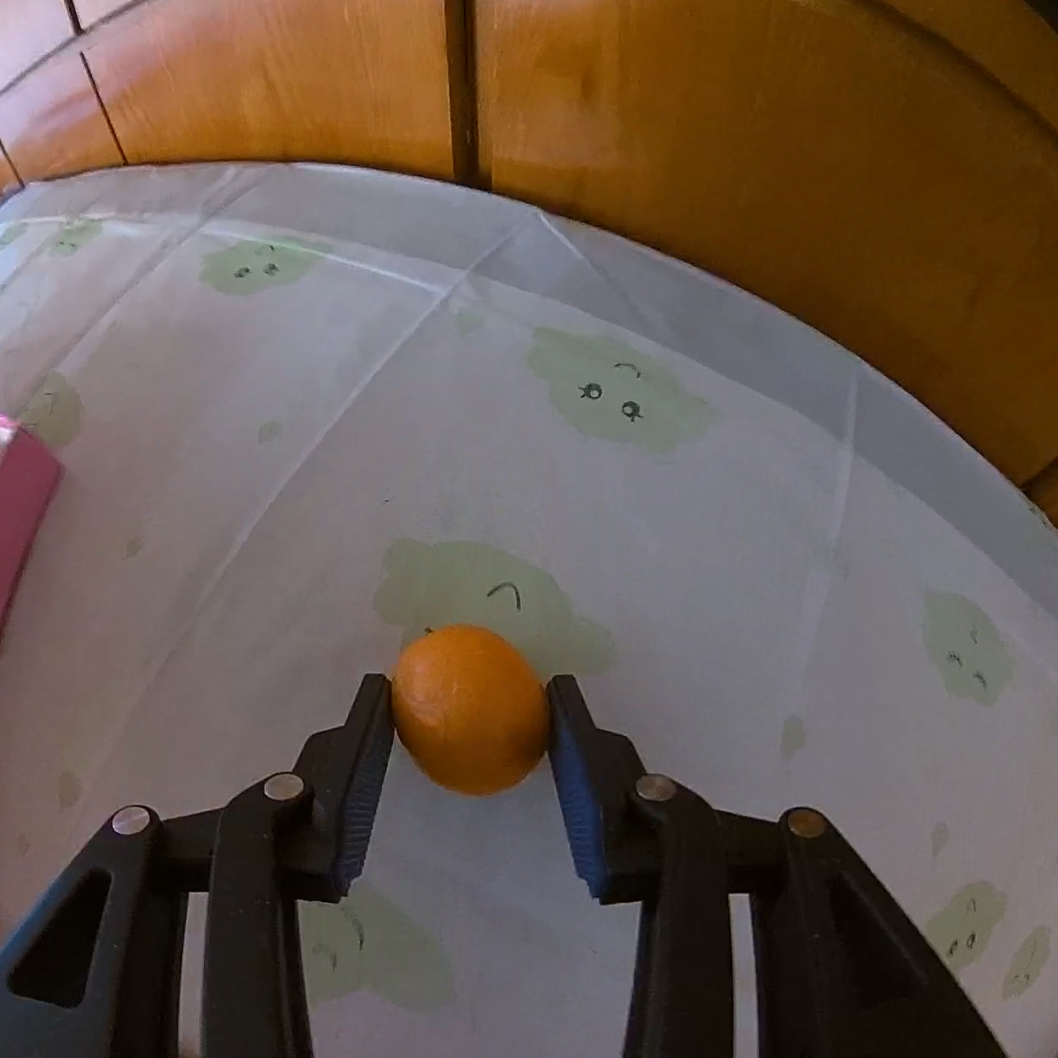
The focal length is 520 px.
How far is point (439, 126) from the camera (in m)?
0.21
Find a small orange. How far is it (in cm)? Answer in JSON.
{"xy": [471, 709], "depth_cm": 9.8}
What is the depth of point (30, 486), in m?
0.14
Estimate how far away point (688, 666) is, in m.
0.13
